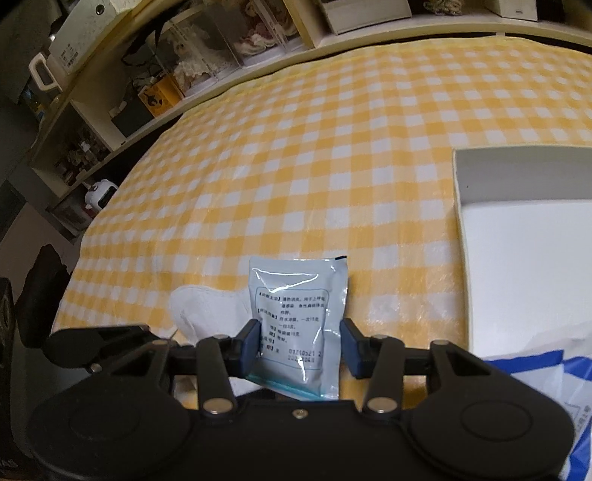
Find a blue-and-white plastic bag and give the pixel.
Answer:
(553,375)

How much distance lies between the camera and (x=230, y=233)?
270 millimetres

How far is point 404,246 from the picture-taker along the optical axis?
0.191m

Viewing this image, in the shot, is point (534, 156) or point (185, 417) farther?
point (534, 156)

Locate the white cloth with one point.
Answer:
(206, 311)

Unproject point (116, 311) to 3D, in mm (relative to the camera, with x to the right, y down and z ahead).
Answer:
(-216, 82, 279)

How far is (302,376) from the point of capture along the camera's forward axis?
125mm

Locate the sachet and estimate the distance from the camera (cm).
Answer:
(296, 315), 13.8 cm

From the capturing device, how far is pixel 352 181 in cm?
24.3

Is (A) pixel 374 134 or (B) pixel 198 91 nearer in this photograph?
(A) pixel 374 134

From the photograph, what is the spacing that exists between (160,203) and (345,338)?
13.35 inches

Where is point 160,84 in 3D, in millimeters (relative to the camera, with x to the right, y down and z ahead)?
(-364, -422, 605)

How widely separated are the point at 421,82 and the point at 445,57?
88 millimetres

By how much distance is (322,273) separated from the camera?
0.148 metres

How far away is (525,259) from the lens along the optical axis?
0.140m

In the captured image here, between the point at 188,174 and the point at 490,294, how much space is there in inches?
14.88

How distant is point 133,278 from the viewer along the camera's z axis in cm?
29.9

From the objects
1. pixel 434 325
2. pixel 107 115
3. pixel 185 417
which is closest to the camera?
pixel 185 417

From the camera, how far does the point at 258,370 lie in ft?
0.435
